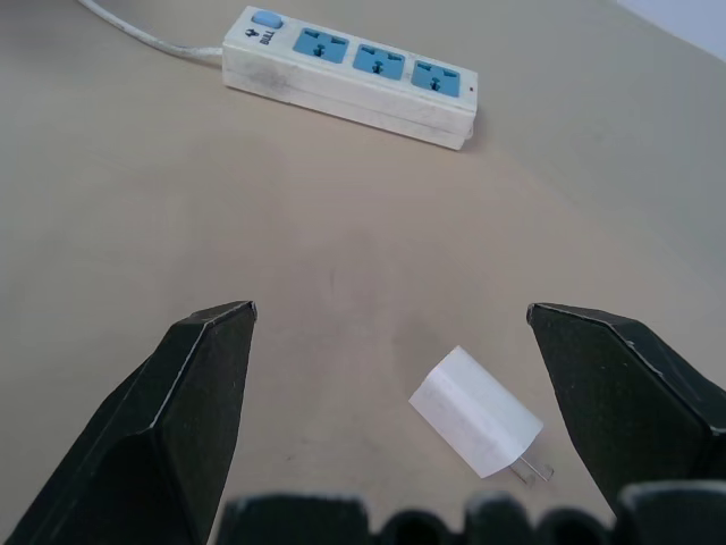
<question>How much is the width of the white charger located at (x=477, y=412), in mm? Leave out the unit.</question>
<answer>50</answer>
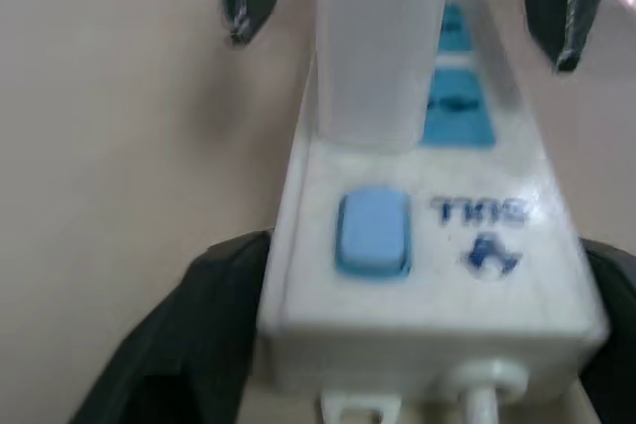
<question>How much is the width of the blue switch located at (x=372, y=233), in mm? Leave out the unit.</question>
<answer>13</answer>
